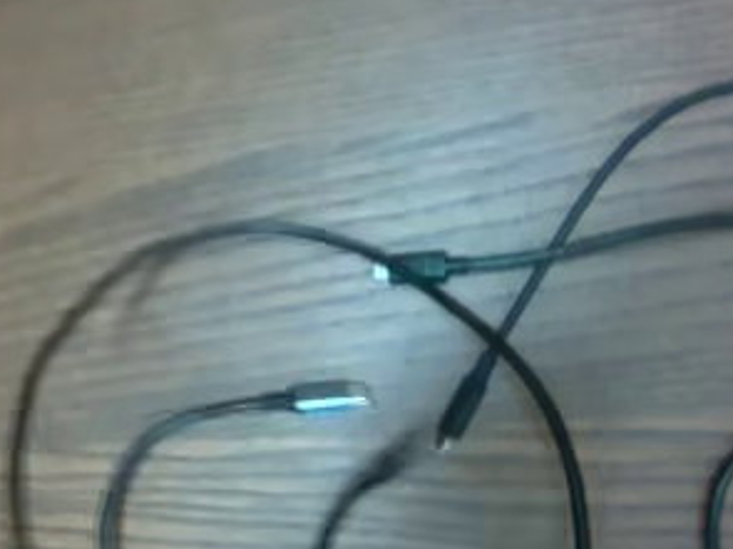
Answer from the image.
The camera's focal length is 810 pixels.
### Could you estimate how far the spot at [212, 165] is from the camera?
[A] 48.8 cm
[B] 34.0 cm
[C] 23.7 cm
B

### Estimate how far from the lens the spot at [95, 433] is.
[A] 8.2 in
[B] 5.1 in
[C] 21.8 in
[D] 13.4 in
D

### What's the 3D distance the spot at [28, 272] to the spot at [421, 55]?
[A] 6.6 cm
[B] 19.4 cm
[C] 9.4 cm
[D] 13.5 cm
B

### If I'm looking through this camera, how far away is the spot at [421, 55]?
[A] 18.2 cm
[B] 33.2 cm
B

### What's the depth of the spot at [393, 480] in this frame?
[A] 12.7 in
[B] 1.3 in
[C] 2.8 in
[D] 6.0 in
A

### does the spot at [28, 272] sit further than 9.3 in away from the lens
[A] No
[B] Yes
B

